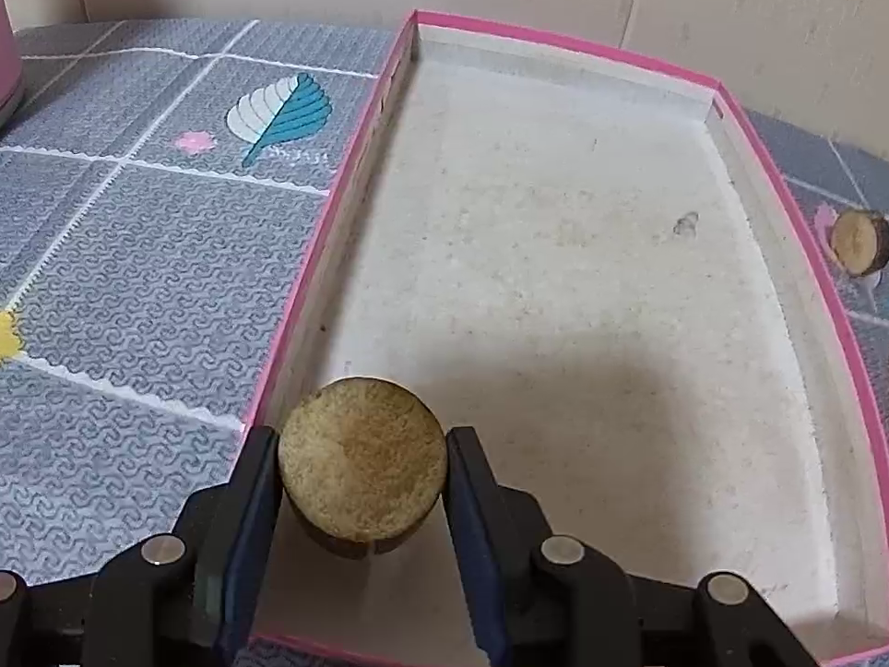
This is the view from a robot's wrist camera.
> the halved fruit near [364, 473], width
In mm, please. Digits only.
33
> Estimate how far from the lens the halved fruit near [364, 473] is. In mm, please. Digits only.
103
